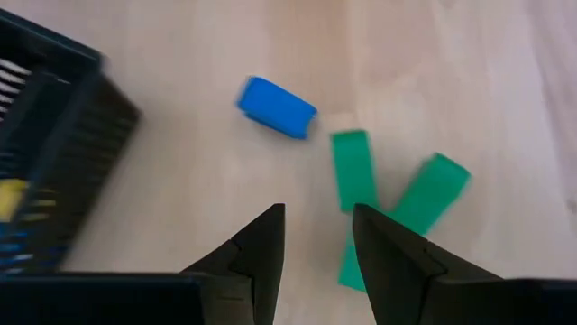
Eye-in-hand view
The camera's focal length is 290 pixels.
Query: Is the small blue block located at x=269, y=104 located on the left relative to the gripper in this image?
Result: yes
Query: Give the up/down error between the gripper's forward axis and the small blue block located at x=269, y=104, measured in the wrist camera view. (Unit: centimetres) Just the number. Positive means up.
Result: 3.4
Query: How far should the end effector advance along its axis to be level with the small blue block located at x=269, y=104 (centimetres)? Just the number.
Result: 5.4
